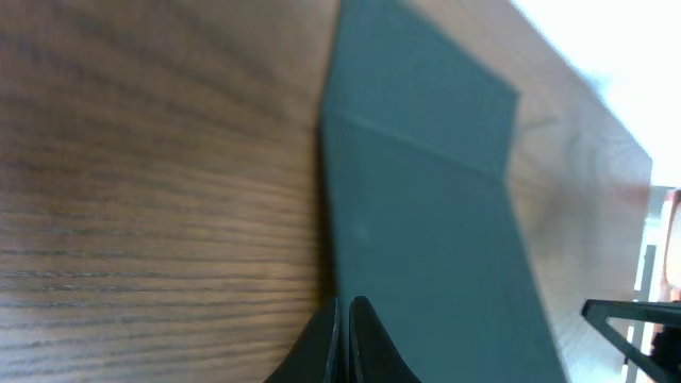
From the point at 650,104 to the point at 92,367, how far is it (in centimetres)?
68.6

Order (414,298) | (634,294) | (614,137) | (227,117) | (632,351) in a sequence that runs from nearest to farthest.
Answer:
(227,117) → (414,298) → (632,351) → (614,137) → (634,294)

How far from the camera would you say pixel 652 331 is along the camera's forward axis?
0.864 ft

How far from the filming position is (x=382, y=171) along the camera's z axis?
0.653 feet

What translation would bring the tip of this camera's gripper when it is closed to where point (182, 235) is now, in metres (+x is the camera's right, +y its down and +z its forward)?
(-0.061, -0.017, 0.037)

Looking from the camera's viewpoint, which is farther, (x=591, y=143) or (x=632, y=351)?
(x=591, y=143)

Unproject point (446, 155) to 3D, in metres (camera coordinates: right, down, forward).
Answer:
(0.071, -0.025, 0.239)

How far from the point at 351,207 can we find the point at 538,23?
270mm

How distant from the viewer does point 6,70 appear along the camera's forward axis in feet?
0.319

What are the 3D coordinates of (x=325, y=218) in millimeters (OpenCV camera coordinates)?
(-9, 13, 177)

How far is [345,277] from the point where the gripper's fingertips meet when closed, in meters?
0.094

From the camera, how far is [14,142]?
9.9cm

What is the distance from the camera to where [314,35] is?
16.1 centimetres

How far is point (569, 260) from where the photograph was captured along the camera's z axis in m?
0.441

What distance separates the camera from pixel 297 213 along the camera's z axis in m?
0.165

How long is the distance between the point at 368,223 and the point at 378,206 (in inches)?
0.46

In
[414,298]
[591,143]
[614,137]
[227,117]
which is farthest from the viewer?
[614,137]

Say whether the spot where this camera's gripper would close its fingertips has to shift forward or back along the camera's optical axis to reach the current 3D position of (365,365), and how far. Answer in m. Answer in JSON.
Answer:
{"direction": "back", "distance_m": 0.036}

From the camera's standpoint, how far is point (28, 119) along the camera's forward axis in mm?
101

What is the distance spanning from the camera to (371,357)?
61 millimetres

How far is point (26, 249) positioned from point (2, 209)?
13 millimetres

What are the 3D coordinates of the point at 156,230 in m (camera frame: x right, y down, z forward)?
(-0.069, 0.014, 0.127)

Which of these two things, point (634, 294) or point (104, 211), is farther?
point (634, 294)

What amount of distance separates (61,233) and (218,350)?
0.249 ft

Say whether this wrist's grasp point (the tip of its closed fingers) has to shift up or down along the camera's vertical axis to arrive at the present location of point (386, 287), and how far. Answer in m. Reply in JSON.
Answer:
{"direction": "down", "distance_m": 0.025}

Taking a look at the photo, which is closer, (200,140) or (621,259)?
(200,140)

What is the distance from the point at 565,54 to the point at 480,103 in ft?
0.605
